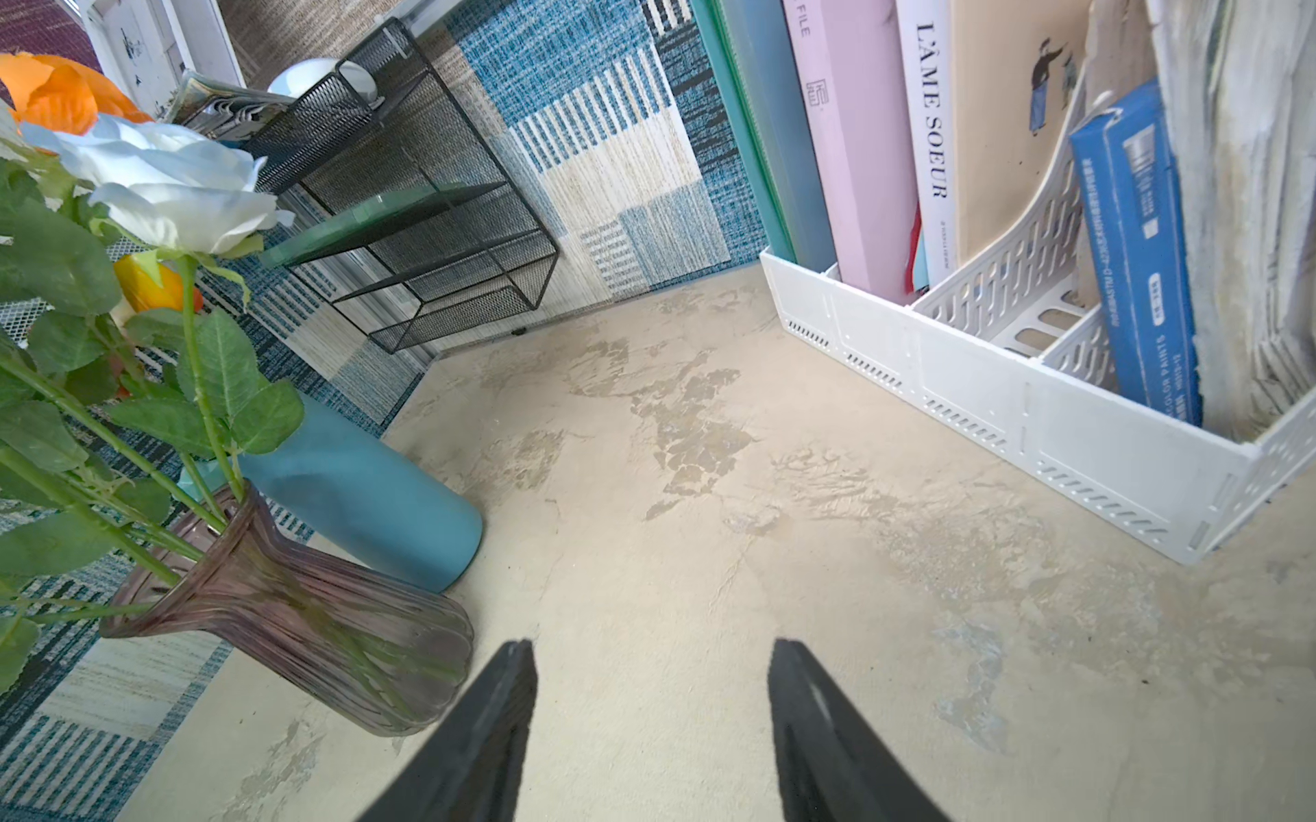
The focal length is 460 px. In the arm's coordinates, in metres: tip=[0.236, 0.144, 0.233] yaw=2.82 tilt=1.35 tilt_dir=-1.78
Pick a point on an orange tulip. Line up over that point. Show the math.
Orange tulip: pixel (144, 295)
Where the gripper would land: below the image
Offset right in the image ≈ -0.320 m
Offset up in the image ≈ 0.229 m
Image right, in the arm's axes = (cos(yaw), sin(yaw)) = (cos(2.82), sin(2.82)) = (-0.949, 0.316)
Image up, in the arm's axes = (-sin(yaw), cos(yaw)) = (-0.316, -0.949)
Move = offset right · image right + offset up · image up = -0.320 · (-0.949, 0.316) + 0.229 · (-0.316, -0.949) = (0.231, -0.318) m
Goal = tip + move = (0.236, 0.144) + (0.231, -0.318) = (0.467, -0.174) m
Distance to move = √(0.231² + (-0.318)²) = 0.393 m
Lined up to begin with (within 0.02 m)? 0.393 ≥ 0.02, so no
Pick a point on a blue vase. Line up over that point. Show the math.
Blue vase: pixel (381, 509)
Where the gripper would land: below the image
Offset right in the image ≈ -0.323 m
Offset up in the image ≈ 0.216 m
Image right, in the arm's axes = (cos(yaw), sin(yaw)) = (cos(2.82), sin(2.82)) = (-0.949, 0.316)
Image up, in the arm's axes = (-sin(yaw), cos(yaw)) = (-0.316, -0.949)
Move = offset right · image right + offset up · image up = -0.323 · (-0.949, 0.316) + 0.216 · (-0.316, -0.949) = (0.238, -0.307) m
Goal = tip + move = (0.236, 0.144) + (0.238, -0.307) = (0.474, -0.163) m
Distance to move = √(0.238² + (-0.307)²) = 0.388 m
Lined up to begin with (within 0.02 m)? 0.388 ≥ 0.02, so no
